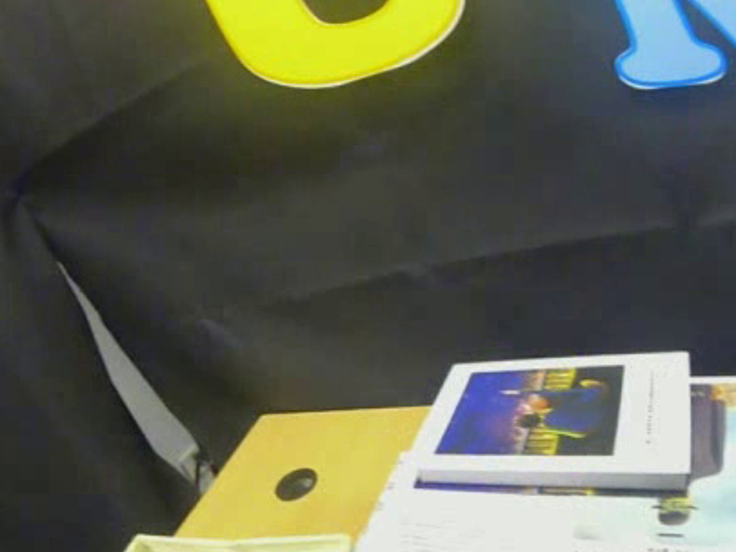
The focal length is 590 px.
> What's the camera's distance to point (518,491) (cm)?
Around 42.1 cm
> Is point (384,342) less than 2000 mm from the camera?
Yes
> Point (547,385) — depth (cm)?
Around 50.7 cm
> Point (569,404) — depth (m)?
Around 0.471 m
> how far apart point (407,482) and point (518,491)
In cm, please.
Around 10.5 cm
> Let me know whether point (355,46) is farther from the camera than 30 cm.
Yes
